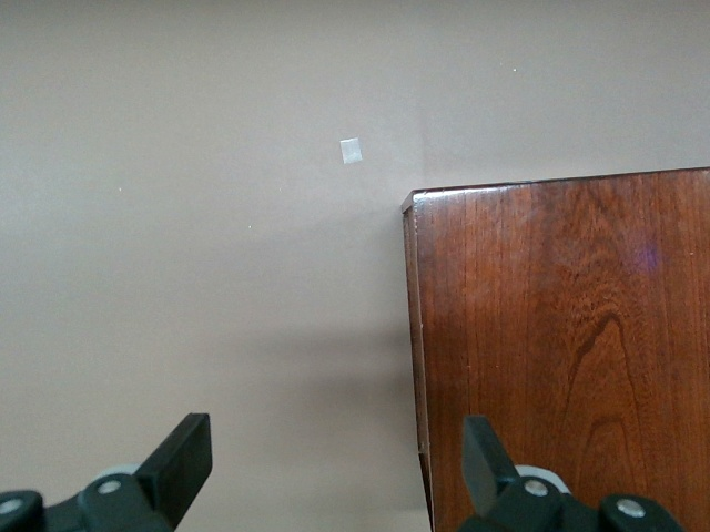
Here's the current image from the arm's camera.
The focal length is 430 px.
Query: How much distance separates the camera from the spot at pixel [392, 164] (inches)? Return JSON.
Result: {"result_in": 21.7}
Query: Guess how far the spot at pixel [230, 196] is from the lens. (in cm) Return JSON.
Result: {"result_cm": 56.5}
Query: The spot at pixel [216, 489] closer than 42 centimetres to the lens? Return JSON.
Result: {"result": false}
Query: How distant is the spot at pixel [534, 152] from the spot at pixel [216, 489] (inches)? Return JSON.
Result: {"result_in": 24.7}
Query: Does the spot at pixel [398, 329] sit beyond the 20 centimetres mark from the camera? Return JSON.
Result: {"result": true}
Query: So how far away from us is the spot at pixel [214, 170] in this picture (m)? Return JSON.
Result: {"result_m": 0.563}
